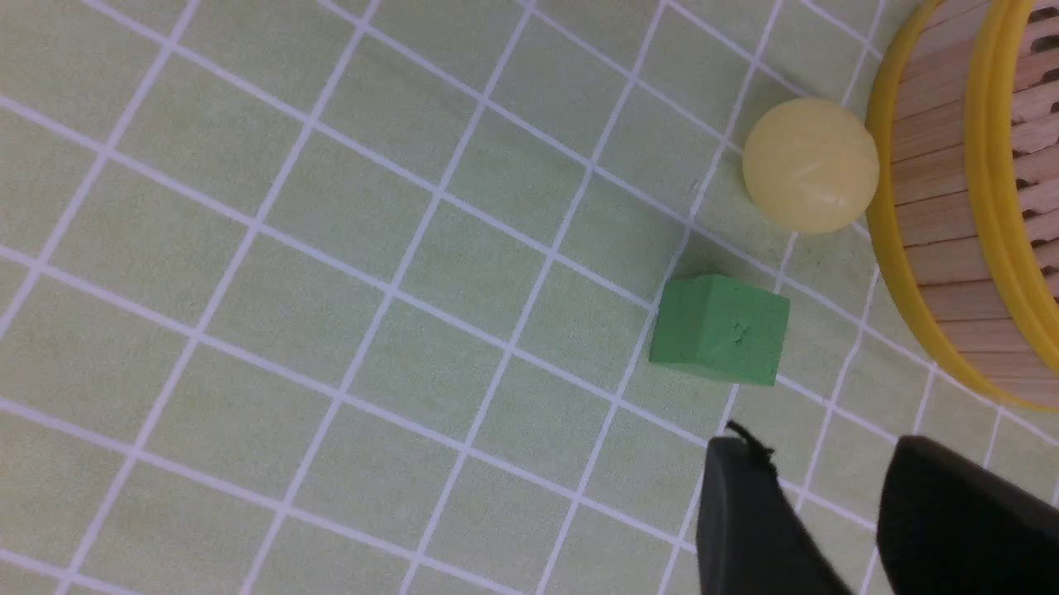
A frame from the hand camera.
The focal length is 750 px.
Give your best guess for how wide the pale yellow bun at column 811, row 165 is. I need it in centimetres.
5.3 centimetres
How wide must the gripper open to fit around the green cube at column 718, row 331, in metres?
0.048 metres
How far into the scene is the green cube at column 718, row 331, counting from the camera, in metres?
0.267 metres
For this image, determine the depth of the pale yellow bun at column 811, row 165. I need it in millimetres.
289 millimetres
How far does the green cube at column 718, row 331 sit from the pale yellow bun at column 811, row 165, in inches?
3.1 inches
